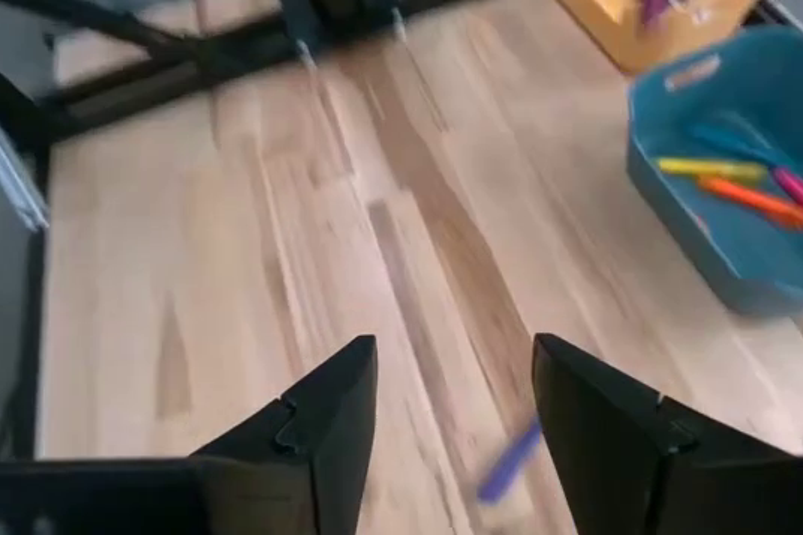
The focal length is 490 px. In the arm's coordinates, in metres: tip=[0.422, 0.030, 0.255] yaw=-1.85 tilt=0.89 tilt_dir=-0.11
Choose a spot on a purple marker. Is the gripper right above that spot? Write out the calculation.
Purple marker: pixel (508, 460)
Going straight down, the gripper lands at: (509, 479)
Offset right in the picture ≈ 0.000 m
Offset up in the picture ≈ 0.011 m
Picture right, in the arm's axes = (cos(yaw), sin(yaw)) = (cos(-1.85), sin(-1.85)) = (-0.276, -0.961)
Picture up, in the arm's axes = (-sin(yaw), cos(yaw)) = (0.961, -0.276)
Move = offset right × picture right + offset up × picture up = 0.000 × (-0.276, -0.961) + 0.011 × (0.961, -0.276) = (0.011, -0.003) m
New position = tip + move = (0.422, 0.030) + (0.011, -0.003) = (0.433, 0.027) m
Length of the move = √(0.011² + (-0.003)²) = 0.011 m
Lined up (within 0.02 m)? 0.011 < 0.02, so yes
